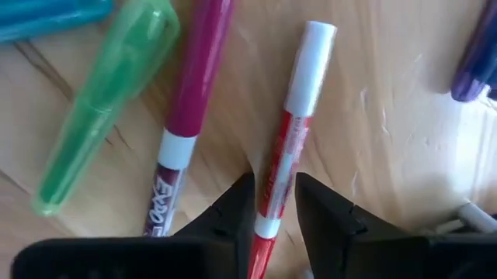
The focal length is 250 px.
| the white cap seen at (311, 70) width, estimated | 1.1 centimetres. |
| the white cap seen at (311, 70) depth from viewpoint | 8.7 centimetres. |
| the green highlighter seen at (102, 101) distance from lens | 7.5 centimetres. |
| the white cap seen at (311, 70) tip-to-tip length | 3.2 centimetres. |
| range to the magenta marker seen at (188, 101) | 8.0 centimetres. |
